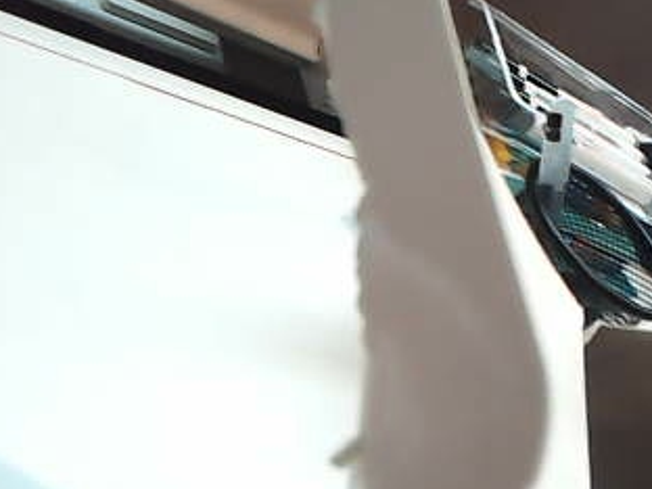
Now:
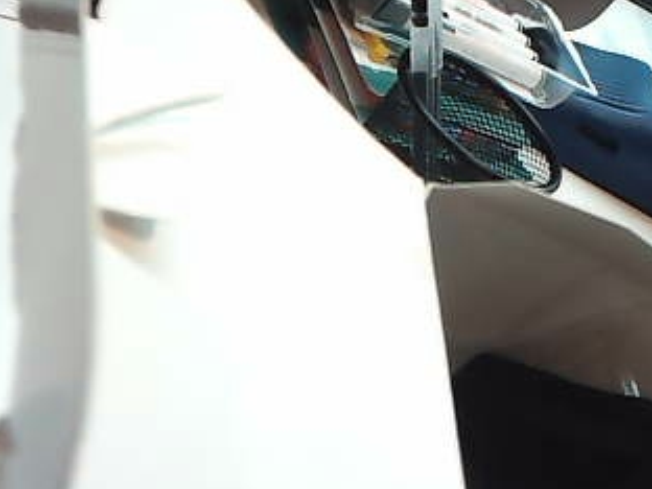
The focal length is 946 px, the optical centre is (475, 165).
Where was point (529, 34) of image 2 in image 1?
[644, 150]
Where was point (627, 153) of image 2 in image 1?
out of view
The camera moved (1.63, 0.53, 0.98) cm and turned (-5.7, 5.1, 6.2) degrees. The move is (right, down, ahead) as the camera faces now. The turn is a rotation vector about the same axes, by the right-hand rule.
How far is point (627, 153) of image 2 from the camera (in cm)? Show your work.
Match in image 1: out of view, so can't triangulate
Estimated depth ≈ 69.9 cm
